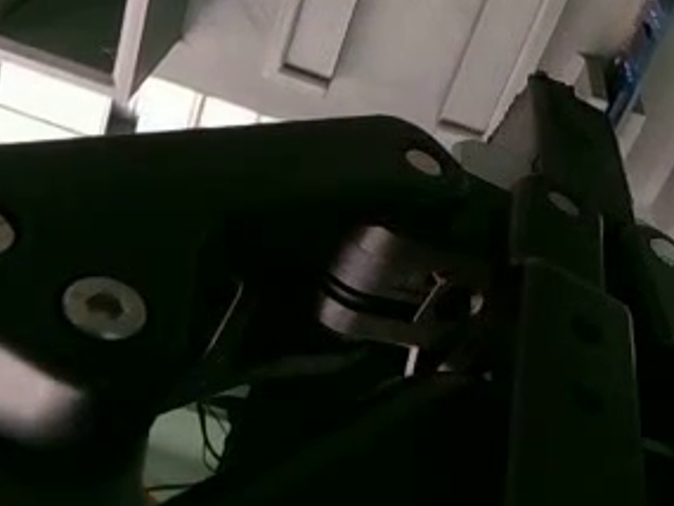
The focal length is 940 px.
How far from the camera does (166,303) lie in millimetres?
82

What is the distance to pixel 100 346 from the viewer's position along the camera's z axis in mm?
77

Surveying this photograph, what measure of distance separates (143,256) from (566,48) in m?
0.175

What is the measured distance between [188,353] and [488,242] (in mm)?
46

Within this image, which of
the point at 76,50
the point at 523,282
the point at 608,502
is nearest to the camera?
the point at 608,502

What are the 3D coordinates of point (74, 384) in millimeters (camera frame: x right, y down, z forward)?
(-19, 10, 73)

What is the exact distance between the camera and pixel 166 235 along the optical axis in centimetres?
8.9

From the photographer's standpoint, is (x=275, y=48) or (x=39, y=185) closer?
(x=39, y=185)

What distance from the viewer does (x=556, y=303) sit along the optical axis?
0.094 meters

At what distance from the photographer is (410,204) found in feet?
0.356

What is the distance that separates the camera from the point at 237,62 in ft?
0.836

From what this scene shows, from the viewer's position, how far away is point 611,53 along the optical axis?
0.233 meters

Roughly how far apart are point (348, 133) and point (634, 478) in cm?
5.6

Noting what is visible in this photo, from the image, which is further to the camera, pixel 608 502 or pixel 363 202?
pixel 363 202

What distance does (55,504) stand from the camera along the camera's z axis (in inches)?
2.99

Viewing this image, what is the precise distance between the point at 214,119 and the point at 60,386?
0.680 ft

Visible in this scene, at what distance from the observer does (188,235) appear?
9.0 cm

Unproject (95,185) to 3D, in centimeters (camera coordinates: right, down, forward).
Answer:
(-2.2, -0.6, 9.3)

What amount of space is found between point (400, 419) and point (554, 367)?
0.050 feet

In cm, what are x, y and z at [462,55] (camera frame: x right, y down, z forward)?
(3.2, -5.1, 23.7)

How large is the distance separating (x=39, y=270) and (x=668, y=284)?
0.072m

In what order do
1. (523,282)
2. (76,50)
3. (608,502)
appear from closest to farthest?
1. (608,502)
2. (523,282)
3. (76,50)

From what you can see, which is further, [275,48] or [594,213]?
[275,48]
